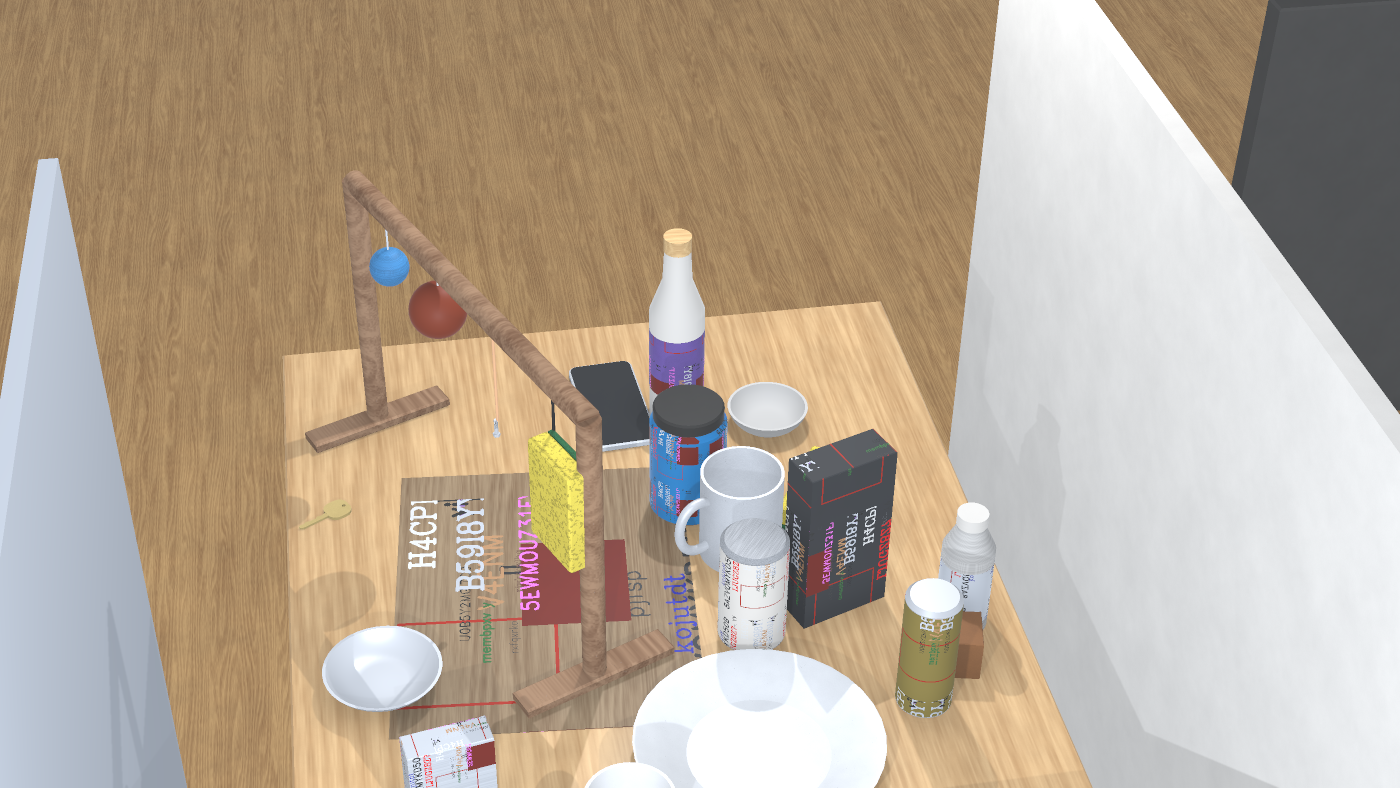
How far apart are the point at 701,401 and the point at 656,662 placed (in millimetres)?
276

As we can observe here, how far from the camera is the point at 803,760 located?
183.3 cm

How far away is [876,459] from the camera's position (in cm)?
189.2

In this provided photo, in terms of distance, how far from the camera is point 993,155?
2297mm

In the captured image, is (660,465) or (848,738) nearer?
(848,738)

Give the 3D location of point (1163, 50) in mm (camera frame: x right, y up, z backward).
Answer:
(1121, 831, -4902)

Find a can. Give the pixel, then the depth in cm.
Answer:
(929, 647), 182.4 cm

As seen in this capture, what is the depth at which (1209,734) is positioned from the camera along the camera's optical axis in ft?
5.99

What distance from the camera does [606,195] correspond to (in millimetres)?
4337

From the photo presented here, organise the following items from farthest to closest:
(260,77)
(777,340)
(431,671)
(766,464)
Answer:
(260,77), (777,340), (766,464), (431,671)

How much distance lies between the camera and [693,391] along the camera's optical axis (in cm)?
206.0

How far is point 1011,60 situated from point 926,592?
26.51 inches

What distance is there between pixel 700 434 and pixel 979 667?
0.36m

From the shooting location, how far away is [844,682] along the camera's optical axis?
1888 mm

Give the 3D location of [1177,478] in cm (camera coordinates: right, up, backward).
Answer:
(43.4, -7.7, -184.3)

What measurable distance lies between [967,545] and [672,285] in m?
0.44

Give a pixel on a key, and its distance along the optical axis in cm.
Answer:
[330, 512], 210.0 cm

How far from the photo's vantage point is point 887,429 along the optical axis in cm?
222.9

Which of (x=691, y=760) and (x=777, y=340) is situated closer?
(x=691, y=760)
